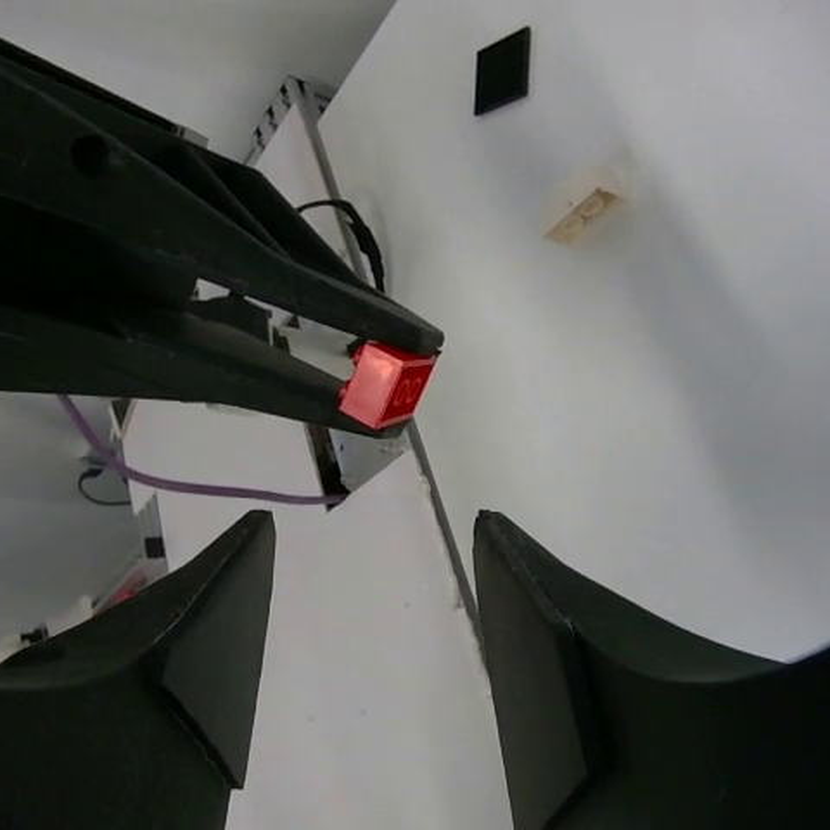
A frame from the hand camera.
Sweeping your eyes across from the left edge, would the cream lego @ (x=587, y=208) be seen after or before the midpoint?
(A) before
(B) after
(B) after

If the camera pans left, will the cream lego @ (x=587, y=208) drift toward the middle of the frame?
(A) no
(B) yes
(A) no

